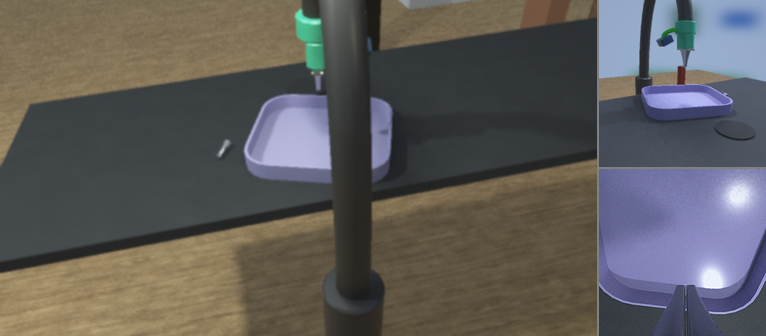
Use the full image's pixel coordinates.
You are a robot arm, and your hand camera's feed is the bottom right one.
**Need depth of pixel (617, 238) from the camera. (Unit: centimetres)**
Looks like 23 cm.

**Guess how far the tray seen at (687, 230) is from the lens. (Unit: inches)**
About 8 in.

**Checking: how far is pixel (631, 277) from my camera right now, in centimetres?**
Estimated at 26 cm.

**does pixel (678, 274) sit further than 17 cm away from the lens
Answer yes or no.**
yes

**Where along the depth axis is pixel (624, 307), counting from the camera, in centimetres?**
Pixel (624, 307) sits about 31 cm away.

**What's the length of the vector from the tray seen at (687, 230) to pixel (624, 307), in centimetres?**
It's about 22 cm.

